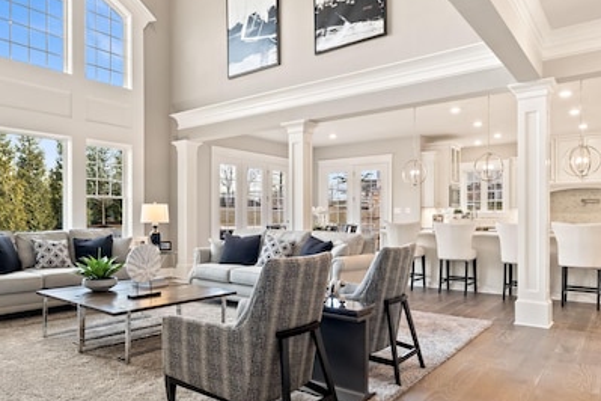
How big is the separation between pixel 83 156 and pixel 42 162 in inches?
22.2

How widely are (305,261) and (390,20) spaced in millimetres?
4247

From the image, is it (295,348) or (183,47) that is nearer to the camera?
(295,348)

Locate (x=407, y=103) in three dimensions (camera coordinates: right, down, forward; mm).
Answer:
(1184, -1105, 5514)

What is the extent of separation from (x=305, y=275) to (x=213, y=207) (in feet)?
21.8

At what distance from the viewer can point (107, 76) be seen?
6885mm

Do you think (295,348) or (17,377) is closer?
(295,348)

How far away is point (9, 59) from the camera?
220 inches

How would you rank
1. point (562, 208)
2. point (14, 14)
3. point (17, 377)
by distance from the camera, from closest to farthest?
point (17, 377), point (14, 14), point (562, 208)

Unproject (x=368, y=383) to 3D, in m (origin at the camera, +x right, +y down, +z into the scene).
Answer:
(0.40, 1.13, 2.89)

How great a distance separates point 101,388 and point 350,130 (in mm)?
7910

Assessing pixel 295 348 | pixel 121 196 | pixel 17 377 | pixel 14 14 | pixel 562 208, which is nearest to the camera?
pixel 295 348

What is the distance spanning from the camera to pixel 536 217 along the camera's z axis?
4972 mm

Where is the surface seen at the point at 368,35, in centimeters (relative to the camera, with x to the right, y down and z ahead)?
(77, -197, 573)

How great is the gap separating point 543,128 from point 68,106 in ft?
19.1

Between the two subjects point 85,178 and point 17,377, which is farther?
point 85,178

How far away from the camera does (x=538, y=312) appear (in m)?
4.87

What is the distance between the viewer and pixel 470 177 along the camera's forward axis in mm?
11026

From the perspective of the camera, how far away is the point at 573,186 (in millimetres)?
10291

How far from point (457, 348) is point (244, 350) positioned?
7.84 feet

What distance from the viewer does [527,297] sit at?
4.95 meters

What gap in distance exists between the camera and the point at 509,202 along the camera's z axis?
1051 cm

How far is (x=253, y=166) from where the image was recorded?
990cm
